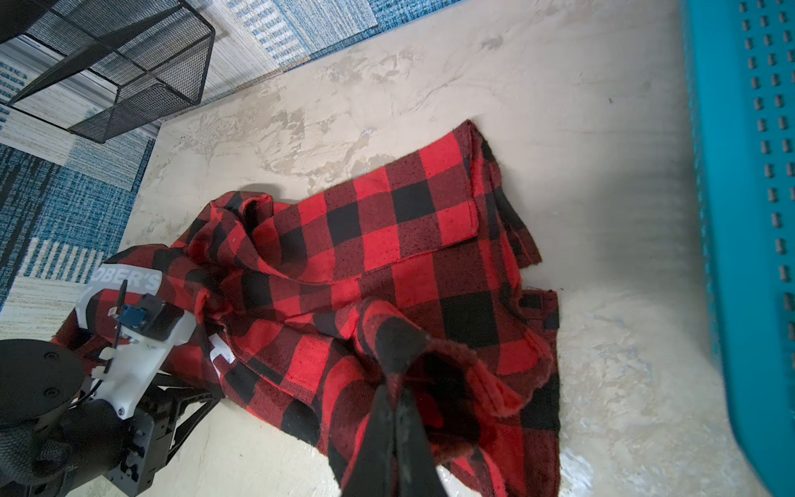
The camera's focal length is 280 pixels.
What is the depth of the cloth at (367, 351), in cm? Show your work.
True span ≈ 31.6 cm
Edges: (226, 394), (555, 295)
Span in pixels = √((555 − 226)² + (394 − 295)²) = 344 px
Depth = focal length × true span / span in pixels = 280 × 31.6 / 344 = 25.7 cm
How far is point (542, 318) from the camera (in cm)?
20.3
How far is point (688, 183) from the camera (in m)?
0.192
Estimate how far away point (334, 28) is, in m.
0.413
